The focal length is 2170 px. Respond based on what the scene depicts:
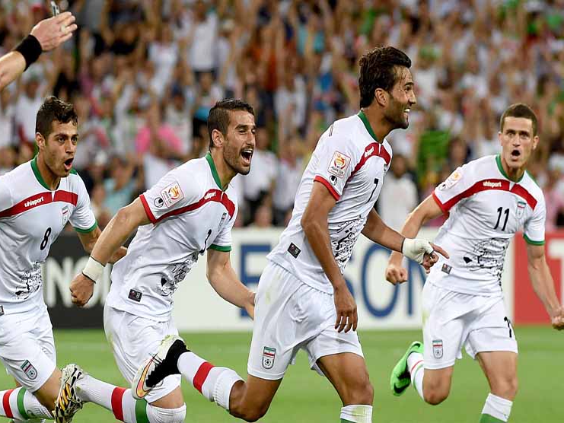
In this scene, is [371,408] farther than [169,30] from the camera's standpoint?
No

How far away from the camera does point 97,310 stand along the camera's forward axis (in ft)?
95.1

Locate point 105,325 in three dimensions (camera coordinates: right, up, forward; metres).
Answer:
(-1.14, -0.73, 14.00)

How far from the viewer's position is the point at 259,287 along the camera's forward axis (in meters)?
13.3

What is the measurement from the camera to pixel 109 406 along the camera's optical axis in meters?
14.0

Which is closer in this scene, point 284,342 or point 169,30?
point 284,342

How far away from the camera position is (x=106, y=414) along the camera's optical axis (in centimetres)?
1792

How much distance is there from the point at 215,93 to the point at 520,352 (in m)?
8.20

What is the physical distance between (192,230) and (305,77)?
21.6 meters

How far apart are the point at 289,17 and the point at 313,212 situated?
2415 centimetres

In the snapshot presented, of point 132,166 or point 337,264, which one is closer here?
point 337,264

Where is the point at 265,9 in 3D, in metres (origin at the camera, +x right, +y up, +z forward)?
(-0.28, 3.38, 36.25)

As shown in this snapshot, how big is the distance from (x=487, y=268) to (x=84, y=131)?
51.8ft

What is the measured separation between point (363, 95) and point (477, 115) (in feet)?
74.7

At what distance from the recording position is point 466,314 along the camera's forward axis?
15757 millimetres

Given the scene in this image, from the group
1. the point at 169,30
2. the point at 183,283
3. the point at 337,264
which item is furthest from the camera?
the point at 169,30

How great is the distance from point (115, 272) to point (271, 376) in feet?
5.24

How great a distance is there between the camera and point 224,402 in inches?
516

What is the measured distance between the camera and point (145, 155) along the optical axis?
3050 centimetres

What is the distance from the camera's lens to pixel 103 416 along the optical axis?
697 inches

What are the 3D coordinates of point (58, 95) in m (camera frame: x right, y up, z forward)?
(-3.21, 1.67, 31.27)

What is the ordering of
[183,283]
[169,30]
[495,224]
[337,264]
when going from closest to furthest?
1. [337,264]
2. [495,224]
3. [183,283]
4. [169,30]

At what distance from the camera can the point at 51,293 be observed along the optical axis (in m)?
28.3
